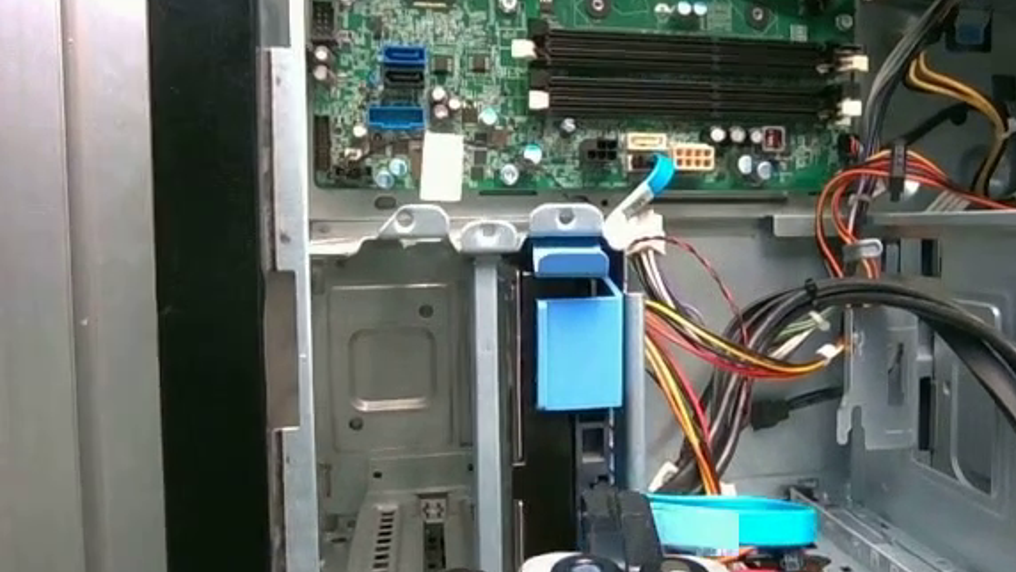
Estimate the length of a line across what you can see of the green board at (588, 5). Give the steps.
Actual span ≈ 23.7 cm
Edge pixels: (318, 5), (853, 5)
Span in pixels = 853 - 318 = 535 px
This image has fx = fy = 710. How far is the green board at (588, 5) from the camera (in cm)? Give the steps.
Depth = focal length * actual span / span in pixels = 710 * 23.7 / 535 = 31.5 cm
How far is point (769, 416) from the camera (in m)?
0.34
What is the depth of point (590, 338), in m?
0.16
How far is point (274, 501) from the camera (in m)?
0.14
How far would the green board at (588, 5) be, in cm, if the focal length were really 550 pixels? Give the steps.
Depth = focal length * actual span / span in pixels = 550 * 23.7 / 535 = 24.4 cm
